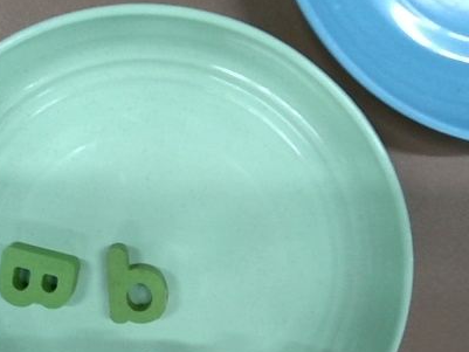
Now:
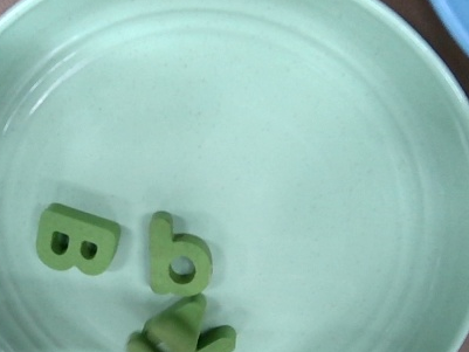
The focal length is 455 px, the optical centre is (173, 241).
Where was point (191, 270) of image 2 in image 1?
[148, 298]
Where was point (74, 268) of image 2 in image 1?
[35, 304]
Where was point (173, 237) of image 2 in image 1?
[129, 267]
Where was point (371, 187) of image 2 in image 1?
[303, 206]
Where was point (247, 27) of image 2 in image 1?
[180, 73]
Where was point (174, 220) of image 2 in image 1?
[130, 251]
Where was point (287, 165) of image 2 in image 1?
[227, 191]
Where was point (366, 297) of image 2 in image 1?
[314, 310]
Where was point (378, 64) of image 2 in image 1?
[292, 96]
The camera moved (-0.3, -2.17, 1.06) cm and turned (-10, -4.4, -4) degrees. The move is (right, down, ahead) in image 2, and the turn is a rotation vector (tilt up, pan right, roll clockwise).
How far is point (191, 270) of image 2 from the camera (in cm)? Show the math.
In image 1: (148, 298)
Lens distortion: small
Without the rotation = (148, 298) rotated by (10, 4.4, 4) degrees = (182, 218)
Disparity in y = 218 - 270 = -52 px
Pixels from centre = 218 - 241 = -23 px
Depth = (focal length * move down - pixels from centre * move ahead) / disparity = (455 * (-2.17) - (-23) * 1.06) / (-52) = (-987.35 - (-24.38)) / (-52) = -962.97 / (-52) = 18.5 cm
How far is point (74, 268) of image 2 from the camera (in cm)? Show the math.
In image 1: (35, 304)
Lens distortion: small
Without the rotation = (35, 304) rotated by (10, 4.4, 4) degrees = (72, 215)
Disparity in y = 215 - 268 = -53 px
Pixels from centre = 215 - 241 = -26 px
Depth = (focal length * move down - pixels from centre * move ahead) / disparity = (455 * (-2.17) - (-26) * 1.06) / (-53) = (-987.35 - (-27.56)) / (-53) = -959.79 / (-53) = 18.1 cm
